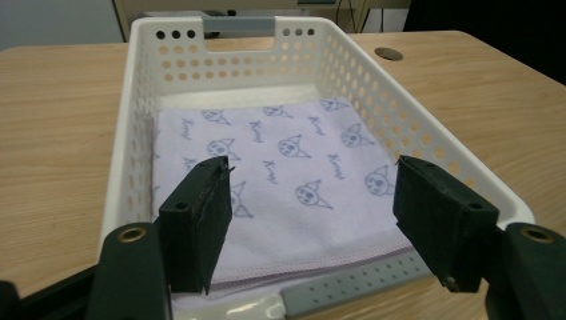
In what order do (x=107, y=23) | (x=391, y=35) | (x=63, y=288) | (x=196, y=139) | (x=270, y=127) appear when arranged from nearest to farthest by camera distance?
(x=63, y=288) → (x=196, y=139) → (x=270, y=127) → (x=391, y=35) → (x=107, y=23)

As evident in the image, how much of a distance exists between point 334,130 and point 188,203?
0.717 feet

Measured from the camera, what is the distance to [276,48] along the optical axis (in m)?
0.34

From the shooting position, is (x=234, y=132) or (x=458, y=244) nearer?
(x=458, y=244)

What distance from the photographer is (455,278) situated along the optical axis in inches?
2.92

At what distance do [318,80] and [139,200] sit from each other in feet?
0.88

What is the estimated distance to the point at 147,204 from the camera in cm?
18.8

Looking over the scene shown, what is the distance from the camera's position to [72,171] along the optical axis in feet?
0.81

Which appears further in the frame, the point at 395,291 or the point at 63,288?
the point at 395,291

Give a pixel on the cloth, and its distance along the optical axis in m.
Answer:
(294, 180), 0.225 m

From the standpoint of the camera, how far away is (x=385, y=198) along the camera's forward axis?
0.22 metres

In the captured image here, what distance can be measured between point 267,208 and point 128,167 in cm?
9.1

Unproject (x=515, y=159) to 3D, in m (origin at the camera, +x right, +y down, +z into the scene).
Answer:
(0.257, -0.001, 0.317)

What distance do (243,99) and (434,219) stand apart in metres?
0.29

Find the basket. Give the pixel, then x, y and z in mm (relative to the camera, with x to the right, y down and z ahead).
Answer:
[347, 294], at (41, 85, 184)

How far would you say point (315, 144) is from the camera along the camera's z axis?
256mm

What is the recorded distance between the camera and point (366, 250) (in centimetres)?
19.2

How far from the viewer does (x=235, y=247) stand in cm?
18.1

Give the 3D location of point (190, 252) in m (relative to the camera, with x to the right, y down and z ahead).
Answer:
(-0.022, 0.022, 0.069)
